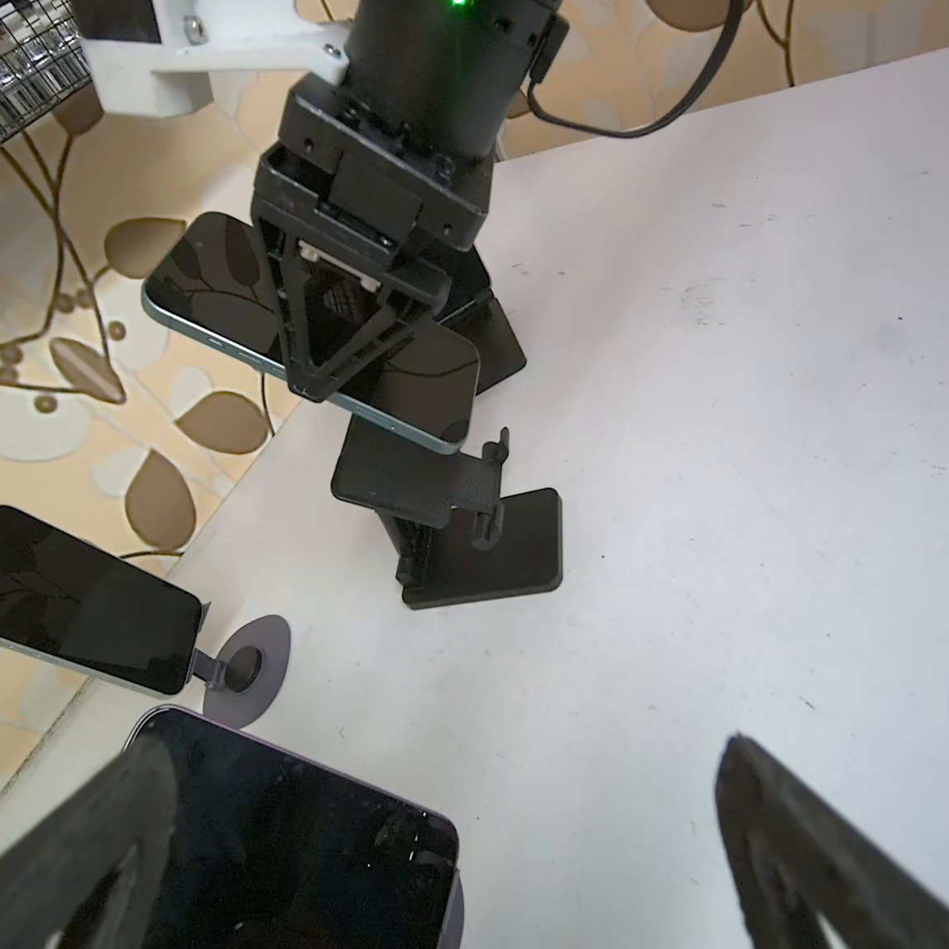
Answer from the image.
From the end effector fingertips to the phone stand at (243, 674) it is 37 centimeters.
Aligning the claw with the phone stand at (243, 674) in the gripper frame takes 15 centimeters to the left and 24 centimeters down.
